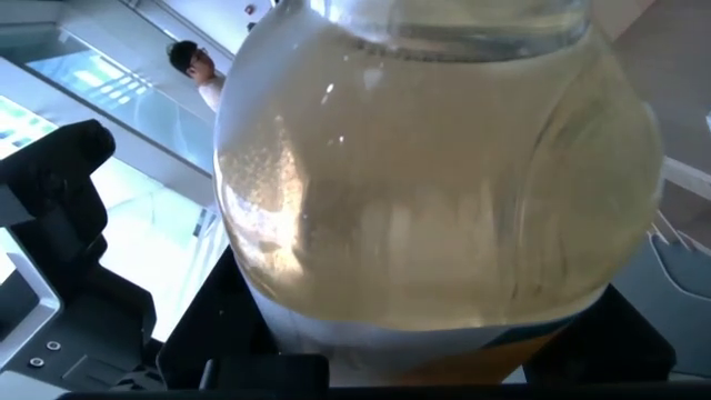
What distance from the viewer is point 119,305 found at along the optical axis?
26.7 cm

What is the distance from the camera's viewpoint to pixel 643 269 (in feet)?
3.73

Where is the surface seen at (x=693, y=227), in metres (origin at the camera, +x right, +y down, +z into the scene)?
(0.899, 0.079, 0.967)

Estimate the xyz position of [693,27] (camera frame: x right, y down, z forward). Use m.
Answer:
(0.618, -0.313, 0.669)

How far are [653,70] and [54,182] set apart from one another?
91.0cm

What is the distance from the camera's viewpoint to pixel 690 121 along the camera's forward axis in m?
0.58

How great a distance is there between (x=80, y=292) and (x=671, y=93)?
0.87 meters

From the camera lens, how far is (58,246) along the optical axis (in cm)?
23.0

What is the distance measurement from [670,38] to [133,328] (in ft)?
3.17

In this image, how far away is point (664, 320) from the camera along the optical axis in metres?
1.03

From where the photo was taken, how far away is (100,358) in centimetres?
25.7

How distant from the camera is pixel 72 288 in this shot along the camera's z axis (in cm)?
24.8

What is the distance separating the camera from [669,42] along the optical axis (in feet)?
2.28

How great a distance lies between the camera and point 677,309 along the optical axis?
1021 millimetres

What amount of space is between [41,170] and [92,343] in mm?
127

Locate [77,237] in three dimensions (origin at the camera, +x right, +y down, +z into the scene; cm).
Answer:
(-18.8, 2.7, 24.2)

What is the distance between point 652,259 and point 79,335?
4.682 feet
